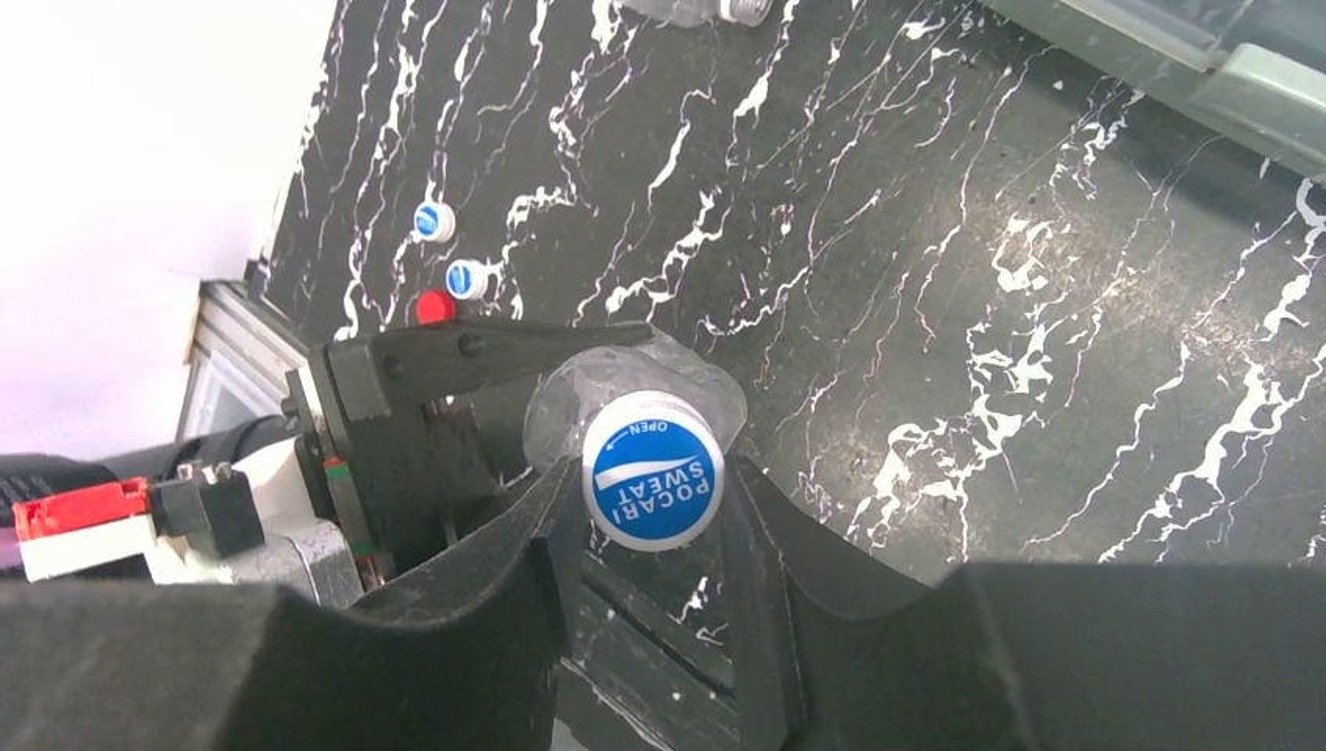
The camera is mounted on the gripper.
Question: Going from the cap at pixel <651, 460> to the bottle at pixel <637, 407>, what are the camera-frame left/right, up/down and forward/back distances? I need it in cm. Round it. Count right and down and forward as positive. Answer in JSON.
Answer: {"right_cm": 0, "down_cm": -1, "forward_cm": 0}

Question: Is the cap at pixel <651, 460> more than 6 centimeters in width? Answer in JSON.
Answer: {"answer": false}

